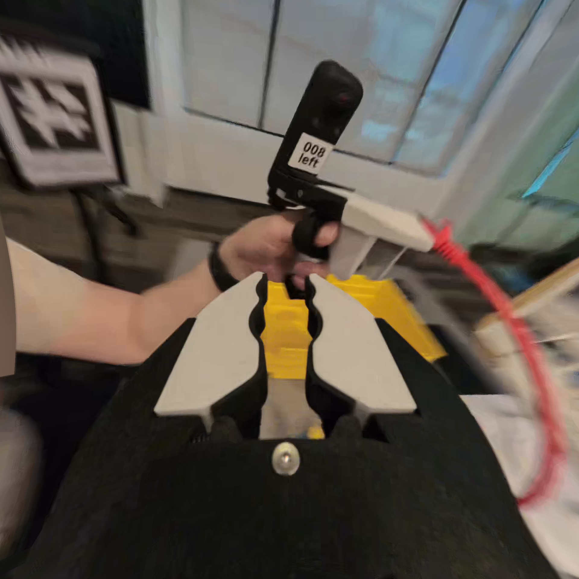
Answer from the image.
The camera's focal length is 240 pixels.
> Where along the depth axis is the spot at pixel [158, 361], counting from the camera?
Roughly 3.0 inches from the viewpoint.
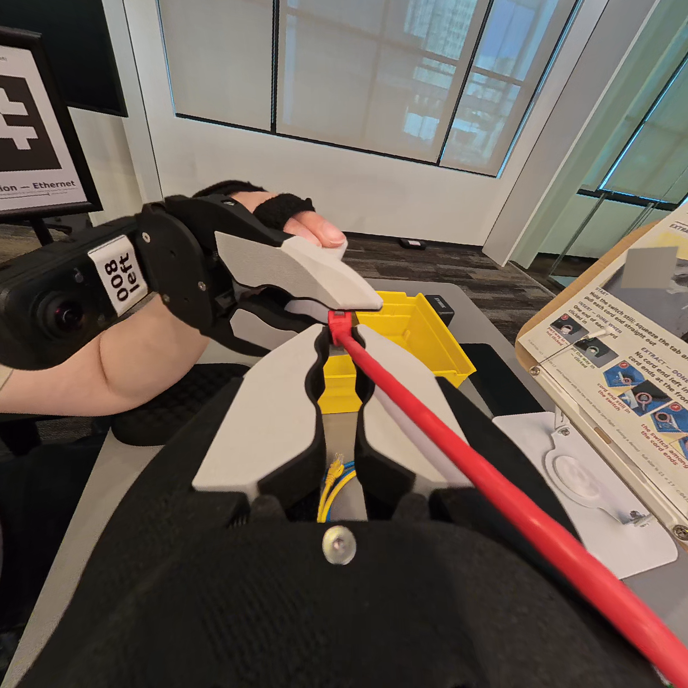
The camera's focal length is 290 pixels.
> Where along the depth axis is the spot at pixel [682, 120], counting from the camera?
Roughly 119.9 inches from the viewpoint.
